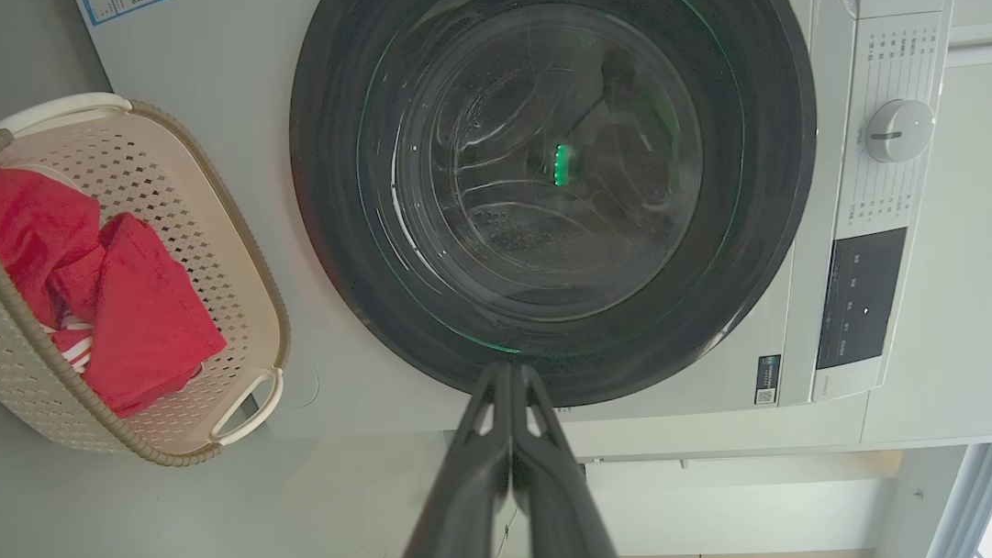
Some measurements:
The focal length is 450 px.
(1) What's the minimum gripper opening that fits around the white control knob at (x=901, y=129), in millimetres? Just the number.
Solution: 62
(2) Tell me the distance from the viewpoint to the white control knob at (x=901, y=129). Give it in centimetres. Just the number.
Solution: 40.7
